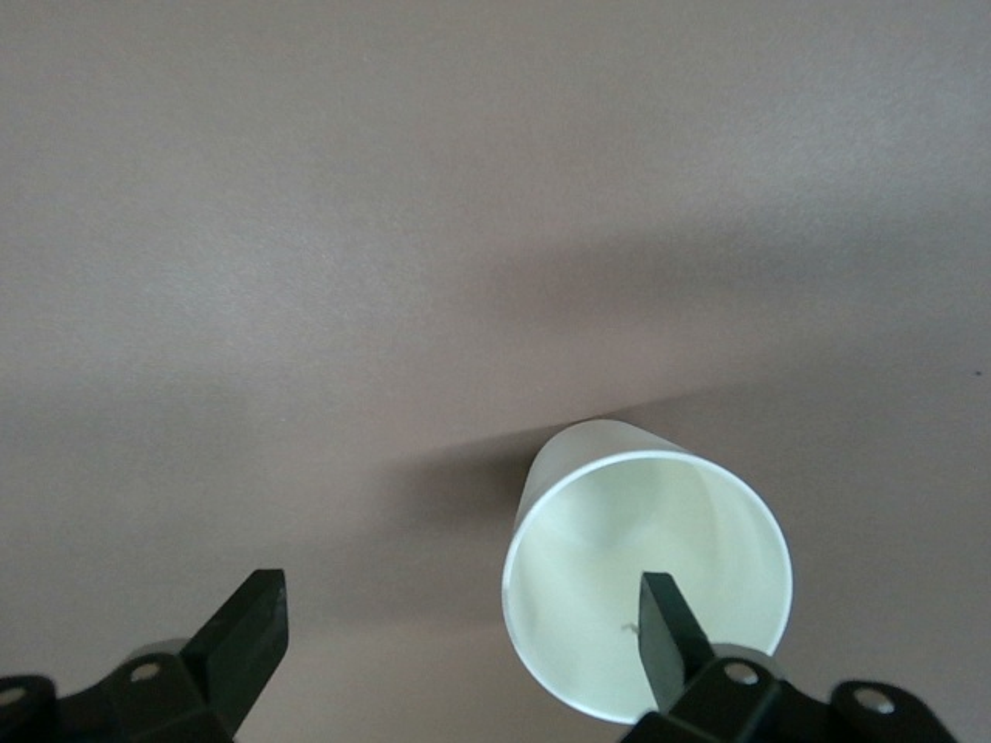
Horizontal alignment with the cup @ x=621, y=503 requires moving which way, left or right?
Right.
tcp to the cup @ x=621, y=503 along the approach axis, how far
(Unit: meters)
Approx. 0.076m.
